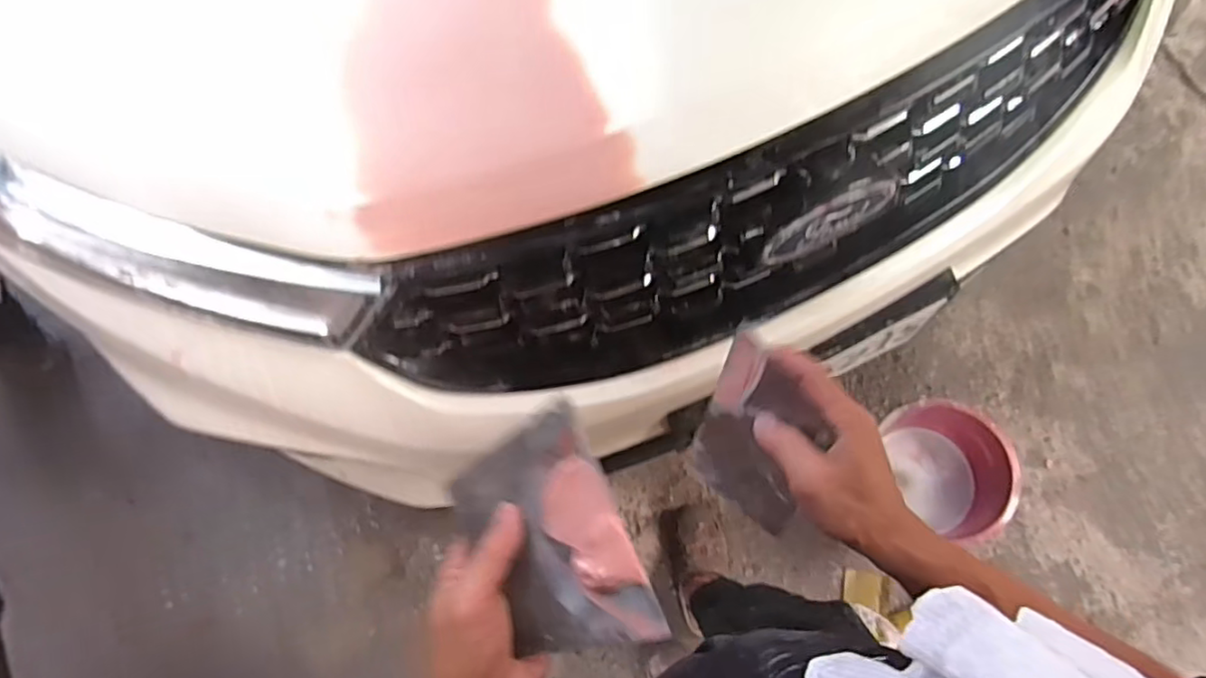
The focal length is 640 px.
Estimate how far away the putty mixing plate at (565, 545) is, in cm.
36.4
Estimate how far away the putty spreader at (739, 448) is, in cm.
46.2
